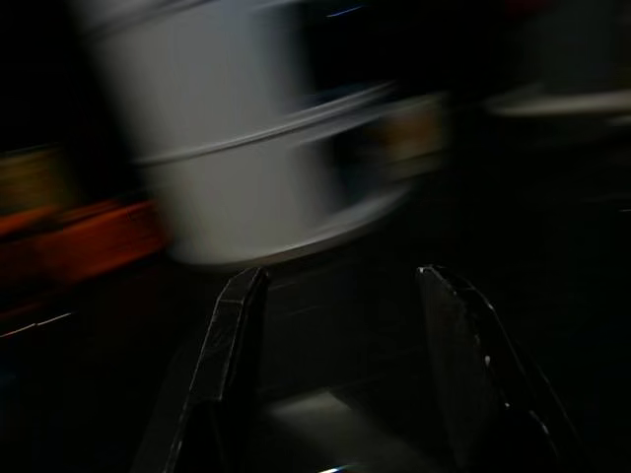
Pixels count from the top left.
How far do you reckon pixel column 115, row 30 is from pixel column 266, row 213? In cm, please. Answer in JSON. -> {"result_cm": 18.0}
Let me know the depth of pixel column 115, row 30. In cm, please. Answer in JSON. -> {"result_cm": 30.3}
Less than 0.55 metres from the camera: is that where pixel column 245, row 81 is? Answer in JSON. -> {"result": true}
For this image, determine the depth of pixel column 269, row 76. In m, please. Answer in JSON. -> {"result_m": 0.301}
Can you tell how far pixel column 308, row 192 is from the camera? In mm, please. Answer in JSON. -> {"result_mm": 338}
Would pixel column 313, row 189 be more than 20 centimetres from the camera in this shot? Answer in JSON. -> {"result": true}
